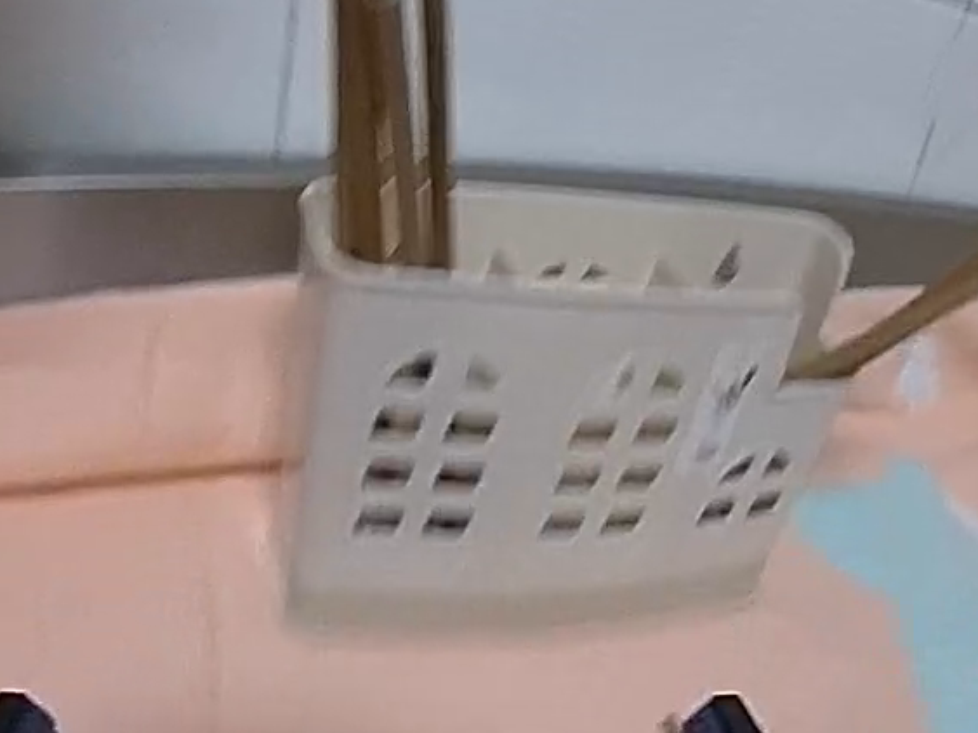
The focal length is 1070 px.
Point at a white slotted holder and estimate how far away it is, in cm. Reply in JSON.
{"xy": [565, 421], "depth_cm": 32.4}
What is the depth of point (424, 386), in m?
0.309
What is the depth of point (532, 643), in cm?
37.9
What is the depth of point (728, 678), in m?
0.376
